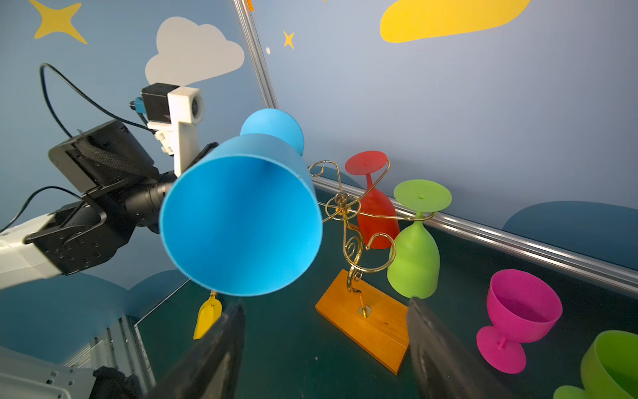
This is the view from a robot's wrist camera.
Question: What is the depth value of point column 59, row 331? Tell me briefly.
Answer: The camera depth at point column 59, row 331 is 60.7 centimeters.

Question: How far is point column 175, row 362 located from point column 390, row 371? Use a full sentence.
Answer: The distance separating point column 175, row 362 and point column 390, row 371 is roughly 51.8 centimeters.

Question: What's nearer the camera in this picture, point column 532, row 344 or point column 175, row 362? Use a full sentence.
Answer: Of point column 532, row 344 and point column 175, row 362, the one in front from the camera's view is point column 532, row 344.

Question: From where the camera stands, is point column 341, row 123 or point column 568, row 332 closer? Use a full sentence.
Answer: The nearer to the camera, of point column 341, row 123 and point column 568, row 332, is point column 568, row 332.

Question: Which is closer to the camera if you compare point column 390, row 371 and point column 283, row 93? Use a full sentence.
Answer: Of point column 390, row 371 and point column 283, row 93, nearest the camera position is point column 390, row 371.

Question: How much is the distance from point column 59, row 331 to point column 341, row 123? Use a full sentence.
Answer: The distance separating point column 59, row 331 and point column 341, row 123 is roughly 96.7 centimeters.

